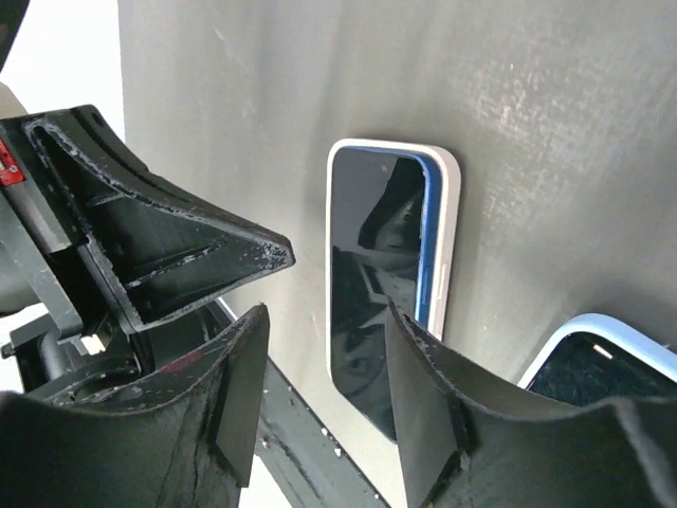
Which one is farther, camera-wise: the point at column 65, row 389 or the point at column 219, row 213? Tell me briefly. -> The farther one is the point at column 65, row 389.
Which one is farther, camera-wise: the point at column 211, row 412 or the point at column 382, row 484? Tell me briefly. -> The farther one is the point at column 382, row 484.
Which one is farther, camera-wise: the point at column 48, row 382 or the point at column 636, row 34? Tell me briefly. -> The farther one is the point at column 48, row 382.
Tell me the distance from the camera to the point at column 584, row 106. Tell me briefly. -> About 13.5 cm from the camera.
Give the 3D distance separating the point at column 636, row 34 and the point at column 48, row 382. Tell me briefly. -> ~38.6 cm
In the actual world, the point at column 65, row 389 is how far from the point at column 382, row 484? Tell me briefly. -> Best guess: 23.6 cm.
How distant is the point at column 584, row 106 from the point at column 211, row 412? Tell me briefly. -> Roughly 14.3 cm in a straight line.
